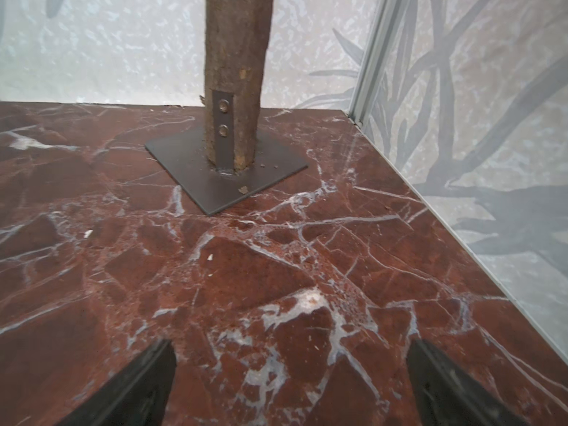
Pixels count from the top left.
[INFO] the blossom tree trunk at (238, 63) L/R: left
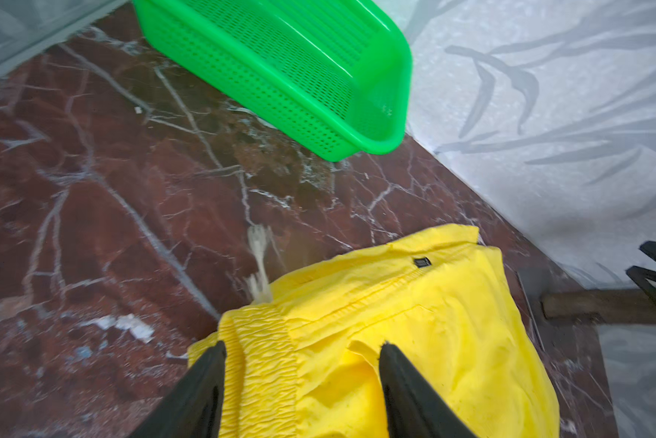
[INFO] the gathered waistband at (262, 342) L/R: left
